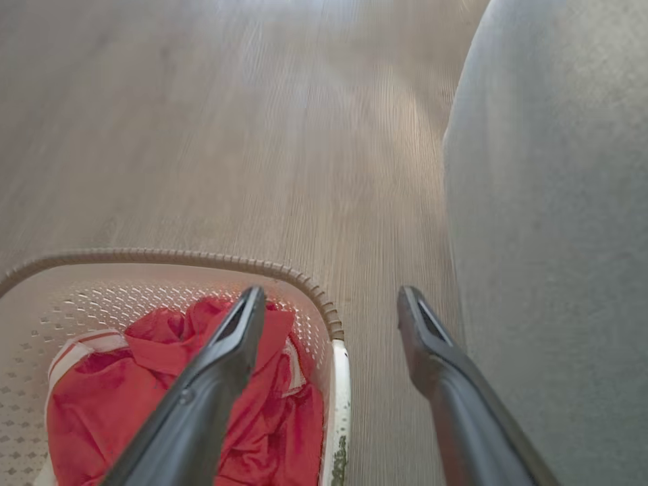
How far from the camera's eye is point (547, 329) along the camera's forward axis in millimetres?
150

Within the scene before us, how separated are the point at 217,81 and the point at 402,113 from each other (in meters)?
0.364

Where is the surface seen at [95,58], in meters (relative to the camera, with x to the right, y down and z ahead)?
(-0.501, -0.406, 0.711)

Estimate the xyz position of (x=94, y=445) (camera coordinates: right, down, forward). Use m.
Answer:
(-0.186, 0.164, 0.264)

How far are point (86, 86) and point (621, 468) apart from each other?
35.19 inches

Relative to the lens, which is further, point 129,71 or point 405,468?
point 129,71

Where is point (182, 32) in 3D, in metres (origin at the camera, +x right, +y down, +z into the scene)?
(-0.321, -0.478, 0.741)

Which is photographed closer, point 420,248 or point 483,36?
point 483,36

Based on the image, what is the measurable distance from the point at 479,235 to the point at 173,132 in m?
0.538

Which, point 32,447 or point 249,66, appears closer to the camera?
point 32,447

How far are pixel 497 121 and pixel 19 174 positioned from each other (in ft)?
2.327

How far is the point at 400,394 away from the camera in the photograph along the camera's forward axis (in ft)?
1.117

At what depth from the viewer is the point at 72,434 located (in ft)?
0.875

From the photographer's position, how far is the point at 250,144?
1.794 ft

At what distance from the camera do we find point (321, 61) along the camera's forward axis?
0.653m

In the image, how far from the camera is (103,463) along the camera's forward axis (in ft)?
0.839

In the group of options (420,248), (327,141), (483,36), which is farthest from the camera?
(327,141)

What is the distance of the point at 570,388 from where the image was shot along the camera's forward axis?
13.3cm

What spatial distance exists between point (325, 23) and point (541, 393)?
80.9cm

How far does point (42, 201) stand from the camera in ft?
1.675

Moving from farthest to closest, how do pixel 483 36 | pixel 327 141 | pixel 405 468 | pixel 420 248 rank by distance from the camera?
pixel 327 141
pixel 420 248
pixel 405 468
pixel 483 36

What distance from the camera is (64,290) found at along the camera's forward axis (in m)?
0.275

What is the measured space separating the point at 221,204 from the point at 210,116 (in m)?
0.206
